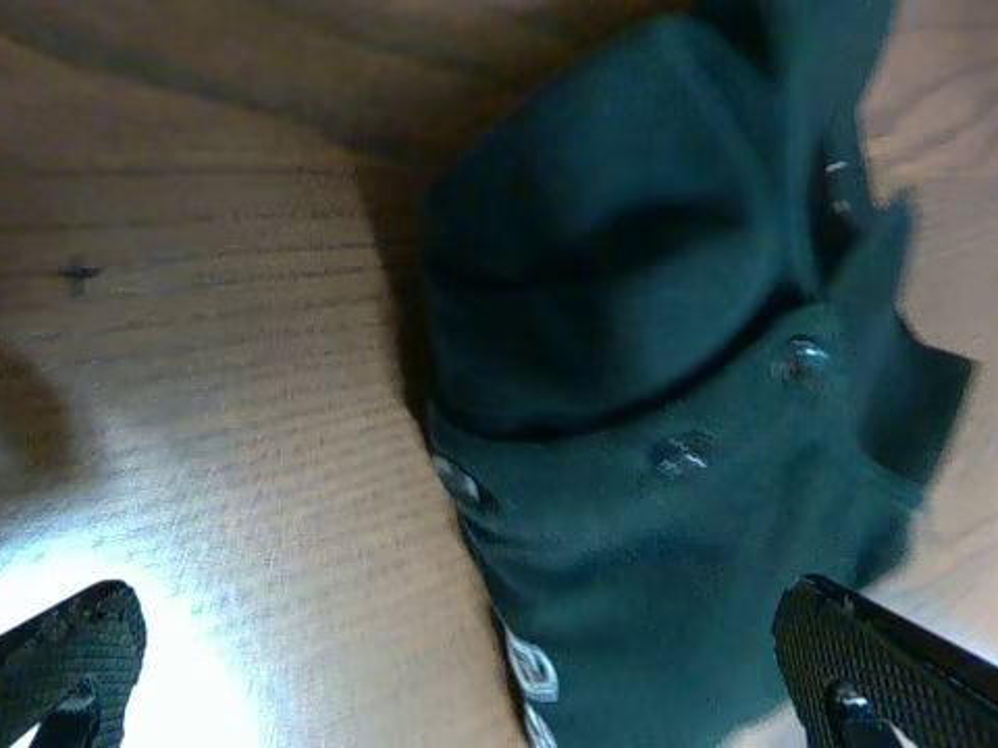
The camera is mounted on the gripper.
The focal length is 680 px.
How far ahead, along the approach direction, is the button at column 680, row 456 from the gripper fingers?
A) 6.9 cm
B) 4.1 cm
-> B
teleop check: sideways distance from claw to the button at column 680, row 456?
A) left by 4.3 cm
B) right by 4.3 cm
-> B
